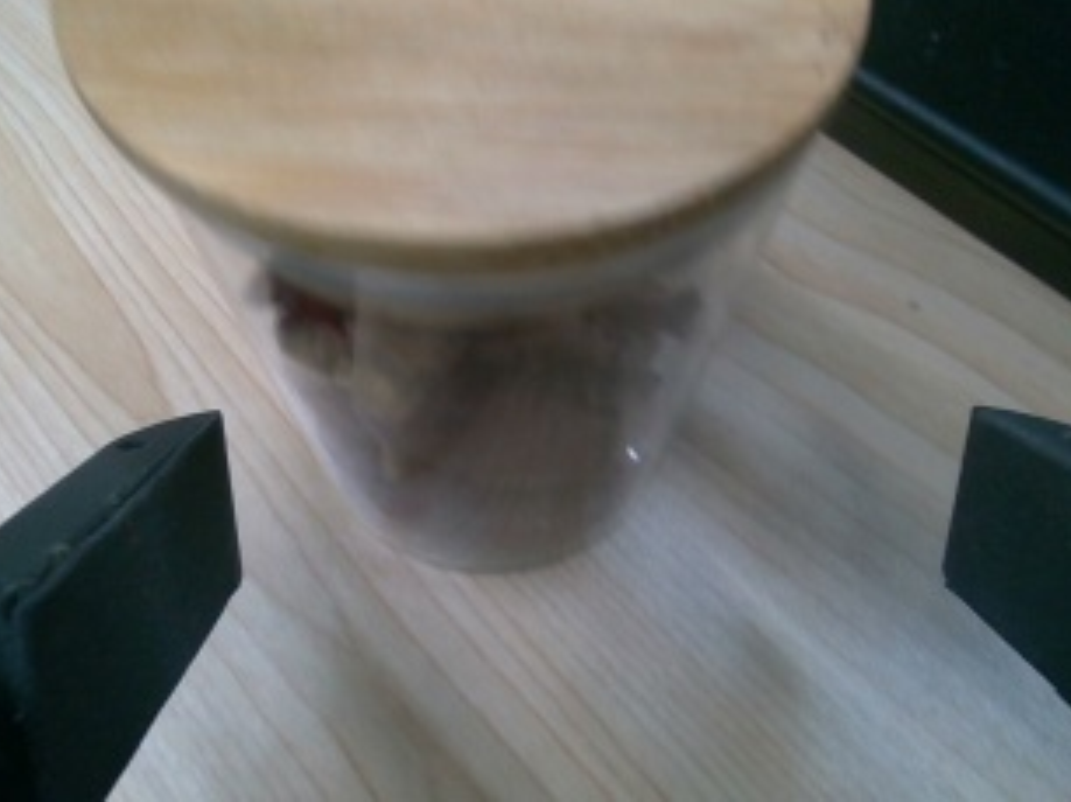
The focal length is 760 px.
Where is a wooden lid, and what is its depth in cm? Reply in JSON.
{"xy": [428, 113], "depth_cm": 5.3}
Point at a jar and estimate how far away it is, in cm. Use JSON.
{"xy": [470, 145], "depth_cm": 5.2}
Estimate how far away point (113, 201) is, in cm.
15.9
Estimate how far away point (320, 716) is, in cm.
11.3
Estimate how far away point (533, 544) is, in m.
0.12
